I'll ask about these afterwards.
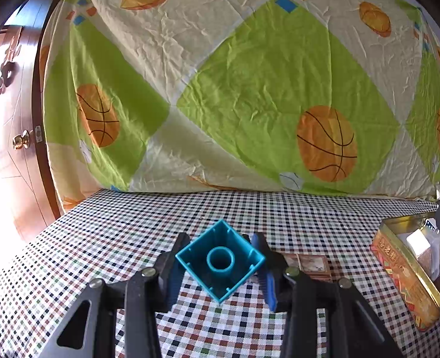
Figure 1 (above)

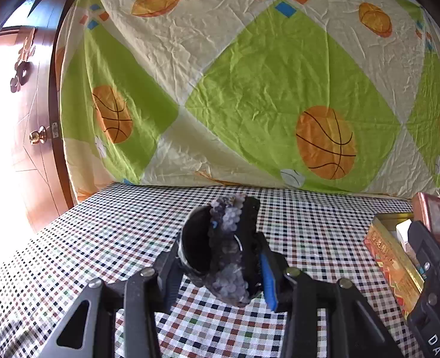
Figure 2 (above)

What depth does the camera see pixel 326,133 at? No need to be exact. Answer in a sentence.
Measured from the camera, pixel 326,133 is 33 centimetres away.
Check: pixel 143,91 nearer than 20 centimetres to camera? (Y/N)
N
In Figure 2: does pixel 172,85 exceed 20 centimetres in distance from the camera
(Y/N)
Y
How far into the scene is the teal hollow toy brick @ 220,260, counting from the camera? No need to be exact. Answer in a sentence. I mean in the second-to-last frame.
In camera coordinates, the teal hollow toy brick @ 220,260 has a depth of 9 centimetres.
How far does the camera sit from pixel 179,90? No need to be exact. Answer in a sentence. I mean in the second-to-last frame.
The depth at pixel 179,90 is 32 centimetres.
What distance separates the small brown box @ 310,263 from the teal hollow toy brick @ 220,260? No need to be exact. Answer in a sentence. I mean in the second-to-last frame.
The real-world distance between the small brown box @ 310,263 and the teal hollow toy brick @ 220,260 is approximately 16 centimetres.
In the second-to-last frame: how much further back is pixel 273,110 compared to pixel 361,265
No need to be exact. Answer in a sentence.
The offset in depth of pixel 273,110 relative to pixel 361,265 is 13 centimetres.
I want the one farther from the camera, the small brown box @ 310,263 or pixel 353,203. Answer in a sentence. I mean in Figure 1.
When the small brown box @ 310,263 and pixel 353,203 are compared by camera distance, the farther is pixel 353,203.
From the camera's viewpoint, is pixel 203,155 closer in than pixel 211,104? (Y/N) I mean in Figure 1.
N
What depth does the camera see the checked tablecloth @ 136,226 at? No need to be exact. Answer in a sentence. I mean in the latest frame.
The checked tablecloth @ 136,226 sits 29 centimetres from the camera.
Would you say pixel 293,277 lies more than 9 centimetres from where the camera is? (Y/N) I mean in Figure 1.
N
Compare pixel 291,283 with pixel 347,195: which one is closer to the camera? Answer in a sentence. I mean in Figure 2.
Between pixel 291,283 and pixel 347,195, the one more in the foreground is pixel 291,283.
